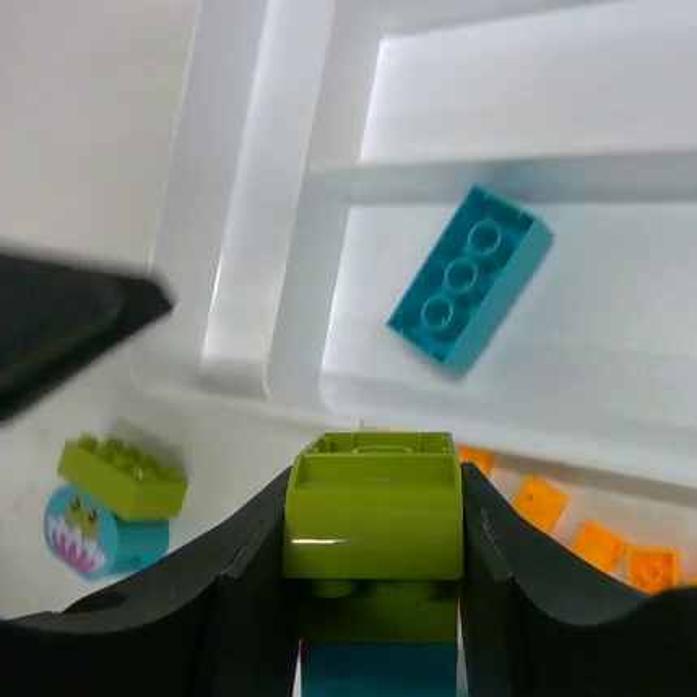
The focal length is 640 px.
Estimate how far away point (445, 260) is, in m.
0.248
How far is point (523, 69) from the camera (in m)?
0.261
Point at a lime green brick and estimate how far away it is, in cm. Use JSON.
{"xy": [140, 488], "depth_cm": 30.7}
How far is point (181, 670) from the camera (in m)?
0.061
